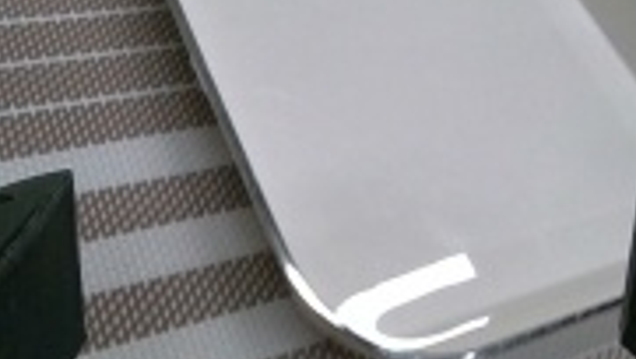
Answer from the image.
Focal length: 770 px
> Where along the depth axis is the point at column 237, row 75, counting from the camera?
about 192 mm
> Range to the point at column 124, row 43?
about 186 mm
> Please tell me the depth of the point at column 595, row 353 as seen from the camera.
about 183 mm
